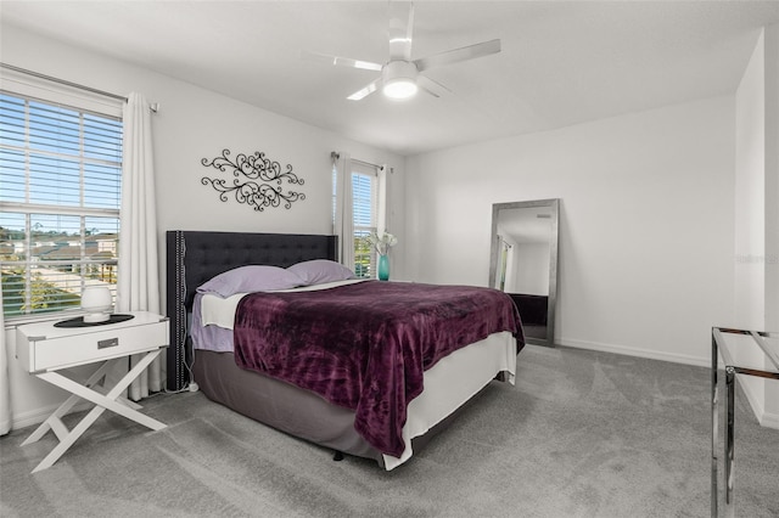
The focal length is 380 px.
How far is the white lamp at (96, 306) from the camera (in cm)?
239.5
